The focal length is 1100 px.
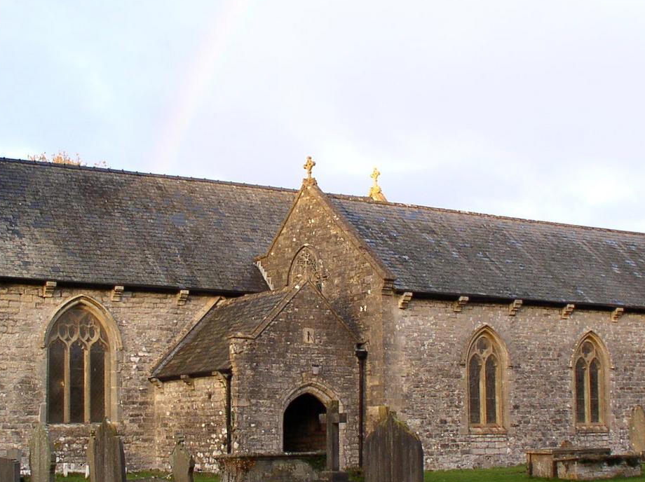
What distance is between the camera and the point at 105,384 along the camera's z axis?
88.7 feet

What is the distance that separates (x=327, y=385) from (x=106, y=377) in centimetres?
561

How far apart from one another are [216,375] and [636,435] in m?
11.3

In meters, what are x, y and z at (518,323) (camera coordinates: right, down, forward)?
(5.34, 2.26, 29.97)

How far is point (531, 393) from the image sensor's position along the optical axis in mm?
29885

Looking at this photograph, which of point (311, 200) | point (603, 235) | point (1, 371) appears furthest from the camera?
point (603, 235)

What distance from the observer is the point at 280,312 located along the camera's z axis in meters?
25.0

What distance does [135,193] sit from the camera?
3104 cm

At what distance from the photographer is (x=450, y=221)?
32877mm

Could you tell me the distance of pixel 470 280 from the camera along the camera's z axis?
29589 mm

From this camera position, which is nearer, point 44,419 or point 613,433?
point 44,419

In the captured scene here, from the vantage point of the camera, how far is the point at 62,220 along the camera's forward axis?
93.0 ft

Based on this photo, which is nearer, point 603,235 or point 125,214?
point 125,214

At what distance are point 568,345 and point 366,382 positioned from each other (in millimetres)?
6982

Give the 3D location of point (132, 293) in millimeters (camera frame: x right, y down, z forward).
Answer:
(-4794, 1343, 27549)

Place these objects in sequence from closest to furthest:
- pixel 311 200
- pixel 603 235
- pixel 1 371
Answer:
1. pixel 1 371
2. pixel 311 200
3. pixel 603 235

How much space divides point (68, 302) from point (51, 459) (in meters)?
8.90

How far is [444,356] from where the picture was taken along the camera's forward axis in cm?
2832

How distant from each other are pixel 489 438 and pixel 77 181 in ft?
43.5

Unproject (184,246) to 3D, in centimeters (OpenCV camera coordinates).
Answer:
(-378, 17, 2987)

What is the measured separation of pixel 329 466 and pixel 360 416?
6950 millimetres

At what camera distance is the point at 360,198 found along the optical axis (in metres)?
32.2
